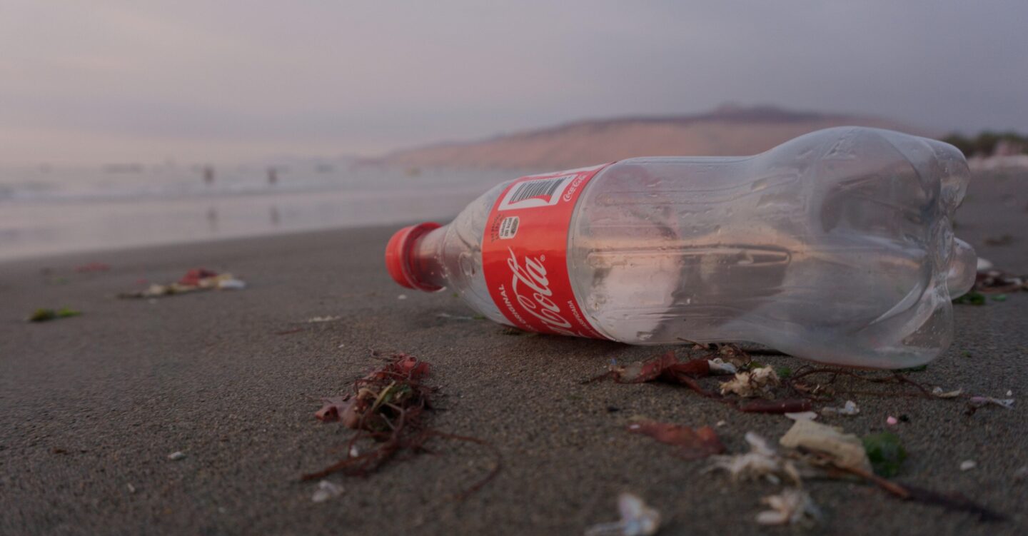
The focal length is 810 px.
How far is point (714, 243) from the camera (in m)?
0.290
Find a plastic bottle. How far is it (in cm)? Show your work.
Position in the image: (723, 250)
Edge pixels: (385, 255), (969, 247)
Apparent size = √((969 − 385)² + (255 − 247)²) = 584 px
Physical size ≈ 20.9 cm
Distance from the camera = focal length × physical size / apparent size = 810 × 20.9 / 584 = 29.0 cm
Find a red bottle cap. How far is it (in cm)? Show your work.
Position in the image: (405, 258)
Edge pixels: (406, 287), (410, 226)
Apparent size = √((410 − 406)² + (287 − 226)²) = 61 px
Physical size ≈ 2.7 cm
Distance from the camera = focal length × physical size / apparent size = 810 × 2.7 / 61 = 35.9 cm
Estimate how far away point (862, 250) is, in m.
0.270
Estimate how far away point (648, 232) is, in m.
0.295
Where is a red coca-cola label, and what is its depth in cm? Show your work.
Position in the image: (535, 253)
Edge pixels: (535, 175), (535, 330)
Apparent size = 330 − 175 = 155 px
Physical size ≈ 5.7 cm
Distance from the camera = focal length × physical size / apparent size = 810 × 5.7 / 155 = 29.8 cm
